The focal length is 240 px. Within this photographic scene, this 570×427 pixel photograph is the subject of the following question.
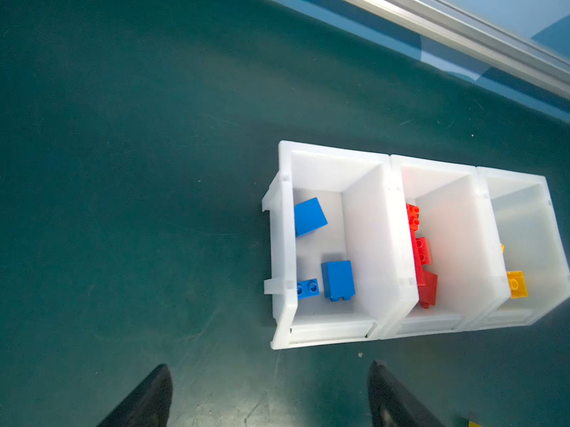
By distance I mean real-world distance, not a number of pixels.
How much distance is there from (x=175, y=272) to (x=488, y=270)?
331mm

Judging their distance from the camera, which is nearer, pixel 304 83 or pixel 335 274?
pixel 335 274

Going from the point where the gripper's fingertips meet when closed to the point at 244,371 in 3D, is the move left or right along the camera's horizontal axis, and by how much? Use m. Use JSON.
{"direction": "left", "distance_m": 0.034}

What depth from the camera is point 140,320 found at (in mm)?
217

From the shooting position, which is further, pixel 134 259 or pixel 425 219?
pixel 425 219

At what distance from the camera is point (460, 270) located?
0.963 feet

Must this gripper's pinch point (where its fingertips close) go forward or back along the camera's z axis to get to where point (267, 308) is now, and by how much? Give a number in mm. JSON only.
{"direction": "forward", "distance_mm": 168}

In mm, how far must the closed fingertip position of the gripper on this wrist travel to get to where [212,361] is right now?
174

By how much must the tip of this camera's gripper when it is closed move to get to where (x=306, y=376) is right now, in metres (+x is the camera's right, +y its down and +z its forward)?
(0.030, 0.110, 0.163)

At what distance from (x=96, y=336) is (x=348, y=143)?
360 mm

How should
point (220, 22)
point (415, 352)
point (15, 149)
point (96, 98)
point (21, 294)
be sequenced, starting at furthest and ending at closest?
point (220, 22) → point (415, 352) → point (96, 98) → point (15, 149) → point (21, 294)

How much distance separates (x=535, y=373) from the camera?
1.172ft

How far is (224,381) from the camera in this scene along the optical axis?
22.7 centimetres

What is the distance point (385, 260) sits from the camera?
0.244 meters

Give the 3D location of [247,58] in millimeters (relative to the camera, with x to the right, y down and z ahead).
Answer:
(-52, -194, 333)

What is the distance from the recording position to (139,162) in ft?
0.833

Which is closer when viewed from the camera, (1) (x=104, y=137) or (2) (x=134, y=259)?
(2) (x=134, y=259)

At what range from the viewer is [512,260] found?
350 millimetres

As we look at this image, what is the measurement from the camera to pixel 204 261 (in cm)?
24.9

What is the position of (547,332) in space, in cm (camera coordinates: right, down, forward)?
(39.9, 17.1, 38.3)

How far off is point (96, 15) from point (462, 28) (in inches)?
18.52

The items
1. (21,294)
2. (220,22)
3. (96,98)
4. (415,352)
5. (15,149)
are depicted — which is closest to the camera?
(21,294)

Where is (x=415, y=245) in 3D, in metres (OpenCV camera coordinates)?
(0.157, 0.038, 0.300)

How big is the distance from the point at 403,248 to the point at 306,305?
116 millimetres

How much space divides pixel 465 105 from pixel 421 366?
410 millimetres

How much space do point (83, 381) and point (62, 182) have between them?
177 millimetres

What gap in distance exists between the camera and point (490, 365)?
335 millimetres
